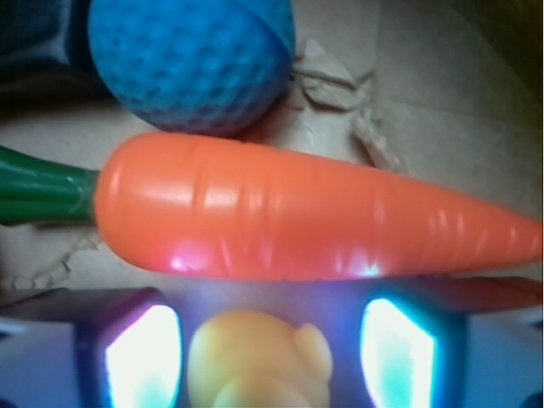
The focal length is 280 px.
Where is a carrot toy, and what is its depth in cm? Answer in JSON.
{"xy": [189, 206], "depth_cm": 5.5}
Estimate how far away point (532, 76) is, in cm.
6.8
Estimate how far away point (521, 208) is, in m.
0.066
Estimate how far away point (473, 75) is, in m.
0.070
